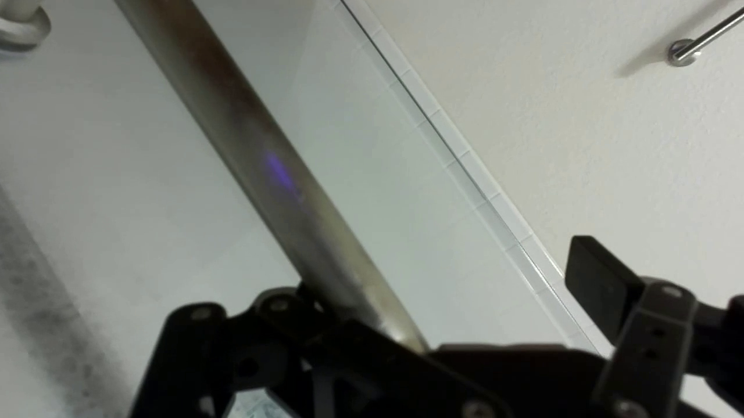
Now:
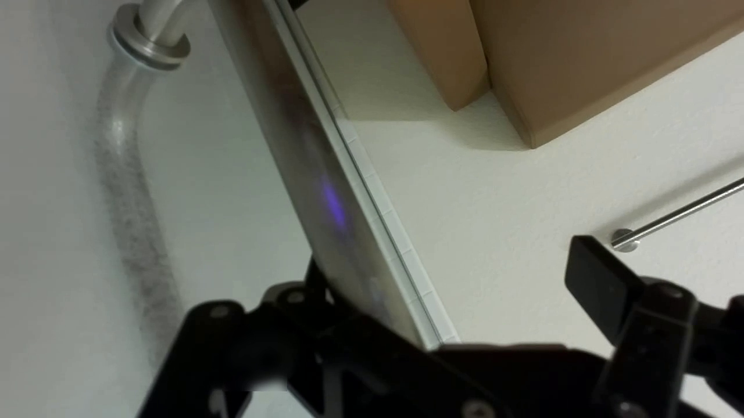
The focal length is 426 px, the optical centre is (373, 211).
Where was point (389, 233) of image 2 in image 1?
[412, 97]
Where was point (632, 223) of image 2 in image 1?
[692, 31]
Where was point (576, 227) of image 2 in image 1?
[626, 48]
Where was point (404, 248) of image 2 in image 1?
[431, 110]
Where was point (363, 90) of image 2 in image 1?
out of view
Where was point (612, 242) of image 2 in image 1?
[671, 58]
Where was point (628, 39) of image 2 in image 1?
out of view
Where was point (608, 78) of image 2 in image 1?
out of view
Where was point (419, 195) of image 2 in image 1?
[442, 45]
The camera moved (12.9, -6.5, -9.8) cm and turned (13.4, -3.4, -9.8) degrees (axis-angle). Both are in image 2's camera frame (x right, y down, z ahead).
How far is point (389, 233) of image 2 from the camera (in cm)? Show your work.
Same point in image 1: (412, 97)
Lens distortion: small
Without the rotation = (412, 97) rotated by (-13.4, 3.4, 9.8) degrees = (446, 208)
Shift in x = 446 - 389 = 57 px
Pixels from centre = 446 - 373 = 73 px
Depth = (focal length * move right - pixels from centre * move ahead) / shift = (426 * 12.9 - 73 * (-9.8)) / 57 = (5495.4 - (-715.4)) / 57 = 6210.8 / 57 = 109.0 cm
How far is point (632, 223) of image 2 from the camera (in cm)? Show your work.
Same point in image 1: (692, 31)
Lens distortion: small
Without the rotation = (692, 31) rotated by (-13.4, 3.4, 9.8) degrees = (732, 191)
Shift in x = 732 - 632 = 100 px
Pixels from centre = 732 - 373 = 359 px
Depth = (focal length * move right - pixels from centre * move ahead) / shift = (426 * 12.9 - 359 * (-9.8)) / 100 = (5495.4 - (-3518.2)) / 100 = 9013.6 / 100 = 90.1 cm
